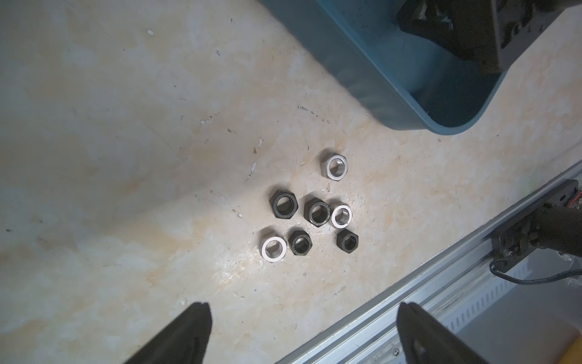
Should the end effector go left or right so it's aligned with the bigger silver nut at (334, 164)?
right
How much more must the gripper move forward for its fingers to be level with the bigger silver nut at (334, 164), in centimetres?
13.3 cm
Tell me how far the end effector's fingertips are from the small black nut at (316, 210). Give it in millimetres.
117 mm
